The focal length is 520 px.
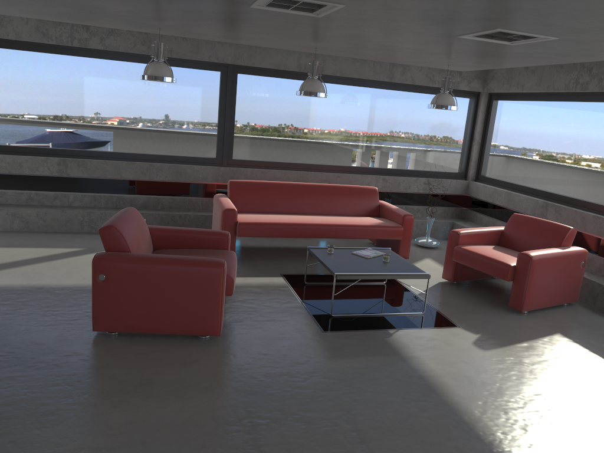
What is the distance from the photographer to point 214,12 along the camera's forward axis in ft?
14.4

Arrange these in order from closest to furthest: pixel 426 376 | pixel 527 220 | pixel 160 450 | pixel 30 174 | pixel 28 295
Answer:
pixel 160 450 < pixel 426 376 < pixel 28 295 < pixel 527 220 < pixel 30 174

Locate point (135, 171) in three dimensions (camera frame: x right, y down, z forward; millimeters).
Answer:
(-2385, -784, 7514)

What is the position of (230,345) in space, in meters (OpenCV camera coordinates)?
(-0.58, 0.97, 4.26)

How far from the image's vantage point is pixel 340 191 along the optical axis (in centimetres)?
758

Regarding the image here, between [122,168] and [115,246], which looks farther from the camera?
[122,168]

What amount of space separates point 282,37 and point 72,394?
3991 mm

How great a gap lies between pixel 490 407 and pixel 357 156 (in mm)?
5444

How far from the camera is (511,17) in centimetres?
351

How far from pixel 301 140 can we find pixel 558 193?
3.81 meters

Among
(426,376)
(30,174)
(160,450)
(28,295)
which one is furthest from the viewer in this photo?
(30,174)

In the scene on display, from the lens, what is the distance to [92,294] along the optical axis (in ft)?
13.5

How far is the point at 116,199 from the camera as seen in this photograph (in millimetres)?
7531

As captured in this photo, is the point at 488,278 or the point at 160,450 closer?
the point at 160,450

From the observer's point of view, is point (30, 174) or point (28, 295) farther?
point (30, 174)

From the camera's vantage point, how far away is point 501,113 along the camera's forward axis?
8535 millimetres

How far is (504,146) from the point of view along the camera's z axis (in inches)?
333

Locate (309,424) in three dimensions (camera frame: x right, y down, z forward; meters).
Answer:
(0.05, 1.24, 3.29)

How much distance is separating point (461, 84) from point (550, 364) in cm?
543

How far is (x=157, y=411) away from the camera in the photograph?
10.8 ft

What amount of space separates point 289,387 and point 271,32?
3477 mm

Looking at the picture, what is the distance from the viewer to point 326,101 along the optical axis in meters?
8.18

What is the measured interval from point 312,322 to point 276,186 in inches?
114
